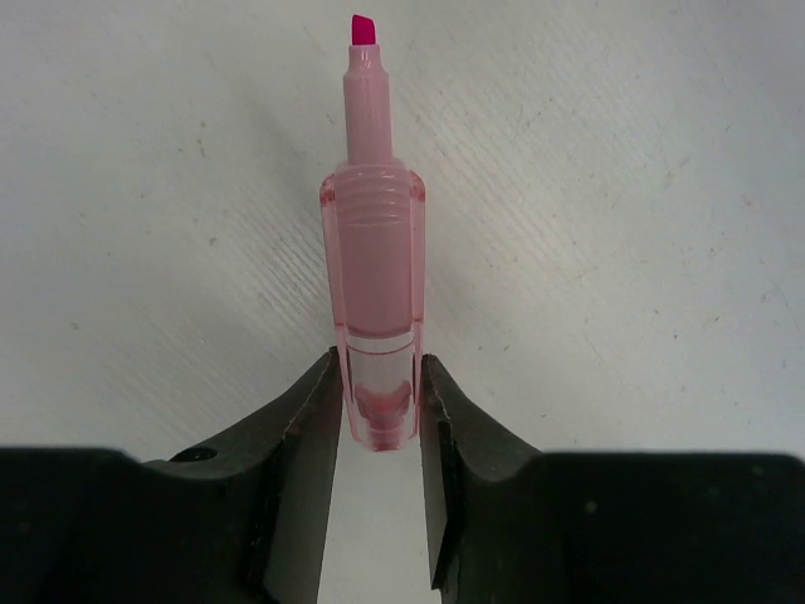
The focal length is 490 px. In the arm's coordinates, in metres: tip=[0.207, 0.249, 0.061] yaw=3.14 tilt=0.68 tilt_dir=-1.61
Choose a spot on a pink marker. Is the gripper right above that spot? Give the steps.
Pink marker: at (372, 200)
Spot straight below the gripper: (382, 364)
Error right in the picture ≈ -0.001 m
Error up in the picture ≈ 0.048 m
Picture right, in the arm's axes = (cos(yaw), sin(yaw)) = (cos(3.14), sin(3.14)) = (-1.000, 0.002)
Picture up, in the arm's axes = (-sin(yaw), cos(yaw)) = (-0.002, -1.000)
Move = error right · picture right + error up · picture up = -0.001 · (-1.000, 0.002) + 0.048 · (-0.002, -1.000) = (0.001, -0.048) m
Goal = tip + move = (0.207, 0.249) + (0.001, -0.048) = (0.208, 0.201) m
Length of the move = √(0.001² + (-0.048)²) = 0.048 m
Lined up (within 0.02 m)? 0.048 ≥ 0.02, so no
